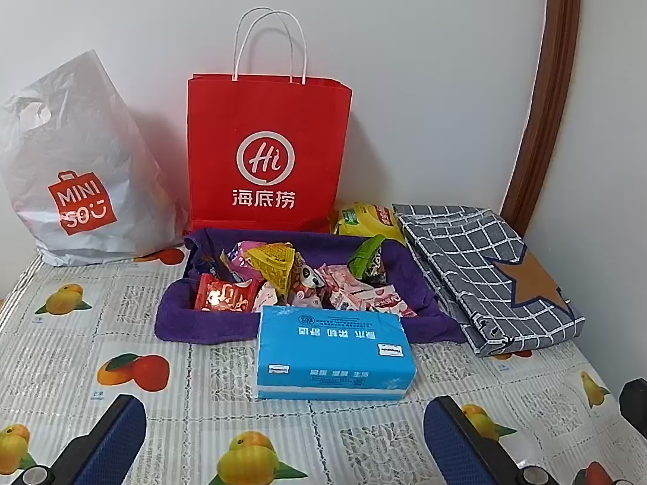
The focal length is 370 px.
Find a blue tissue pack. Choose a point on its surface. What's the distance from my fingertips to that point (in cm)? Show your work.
Where the fingertips would meet: at (283, 393), depth ≈ 13.1 cm
Blue tissue pack: at (312, 353), depth ≈ 33.9 cm
Forward = object depth - fingertip depth = 33.9 - 13.1 = 20.8 cm
Right of the fingertips ≈ 2.7 cm
Down from the fingertips ≈ 1.7 cm
Distance = √(forward² + right² + down²) = √(20.8² + 2.7² + 1.7²) = 21.0 cm
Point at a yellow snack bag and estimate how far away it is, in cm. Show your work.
Location: (272, 259)
Edge pixels: (263, 275), (292, 246)
Size in the image = √((292 - 263)² + (275 - 246)²) = 41 px
Actual size ≈ 5.1 cm
Distance = focal length × actual size / size in the image = 370 × 5.1 / 41 = 46.0 cm
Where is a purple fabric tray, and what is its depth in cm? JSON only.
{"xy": [177, 321], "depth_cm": 40.2}
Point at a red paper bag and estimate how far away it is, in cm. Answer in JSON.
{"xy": [266, 138], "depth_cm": 48.6}
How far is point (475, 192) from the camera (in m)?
0.70
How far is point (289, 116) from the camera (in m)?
0.47
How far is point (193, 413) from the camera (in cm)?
33.8
